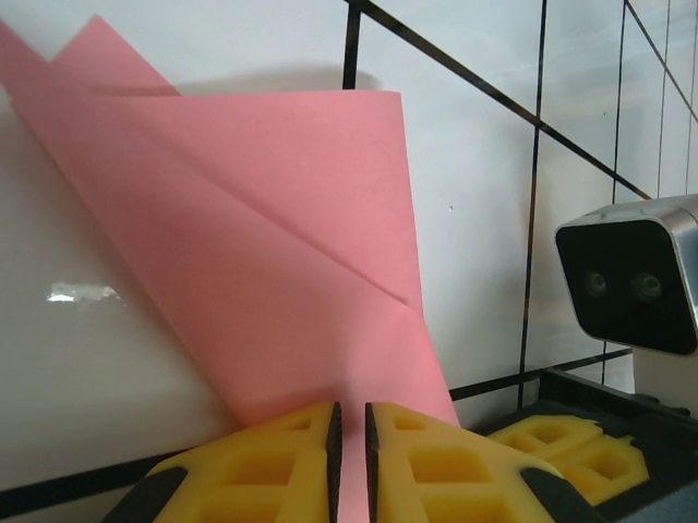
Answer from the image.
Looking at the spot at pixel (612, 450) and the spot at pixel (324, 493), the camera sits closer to the spot at pixel (324, 493).
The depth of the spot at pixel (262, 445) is 7 centimeters.
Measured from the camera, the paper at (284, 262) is 9 centimeters away.
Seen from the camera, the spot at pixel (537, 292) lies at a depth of 17 centimeters.
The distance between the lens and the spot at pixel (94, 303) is 7 centimeters.
